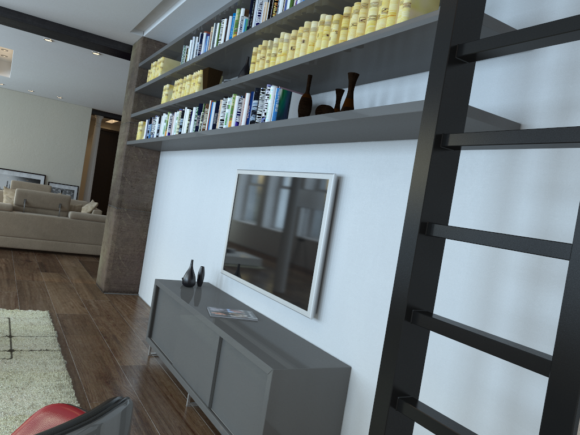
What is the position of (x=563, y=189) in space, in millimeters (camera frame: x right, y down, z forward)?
(918, -94, 1688)

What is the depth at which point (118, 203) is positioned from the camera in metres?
5.81

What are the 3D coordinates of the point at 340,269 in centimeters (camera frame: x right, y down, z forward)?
(27, 28, 268)

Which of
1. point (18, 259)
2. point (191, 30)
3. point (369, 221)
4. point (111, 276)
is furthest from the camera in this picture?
point (18, 259)

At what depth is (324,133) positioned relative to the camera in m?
2.60

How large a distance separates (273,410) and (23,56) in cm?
774

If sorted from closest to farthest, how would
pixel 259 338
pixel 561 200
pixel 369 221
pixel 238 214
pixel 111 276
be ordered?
1. pixel 561 200
2. pixel 369 221
3. pixel 259 338
4. pixel 238 214
5. pixel 111 276

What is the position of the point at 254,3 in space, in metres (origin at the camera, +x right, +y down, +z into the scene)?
(-0.23, -1.38, 3.23)

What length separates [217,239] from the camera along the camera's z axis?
13.7ft

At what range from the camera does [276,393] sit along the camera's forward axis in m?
2.30

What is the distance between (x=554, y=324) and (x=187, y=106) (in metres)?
3.51

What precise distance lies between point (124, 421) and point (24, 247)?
24.4 feet

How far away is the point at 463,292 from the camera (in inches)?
78.1

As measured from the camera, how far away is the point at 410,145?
2346mm

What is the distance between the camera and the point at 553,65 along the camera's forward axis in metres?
1.78

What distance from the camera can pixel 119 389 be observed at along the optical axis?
3242 millimetres

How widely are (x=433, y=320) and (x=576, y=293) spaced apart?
44 centimetres

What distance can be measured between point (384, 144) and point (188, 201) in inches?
111

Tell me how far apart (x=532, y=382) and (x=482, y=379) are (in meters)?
0.20

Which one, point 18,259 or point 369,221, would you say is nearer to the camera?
point 369,221

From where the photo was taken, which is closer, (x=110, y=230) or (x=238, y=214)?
(x=238, y=214)

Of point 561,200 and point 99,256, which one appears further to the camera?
point 99,256

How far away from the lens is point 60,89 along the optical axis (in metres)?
10.5
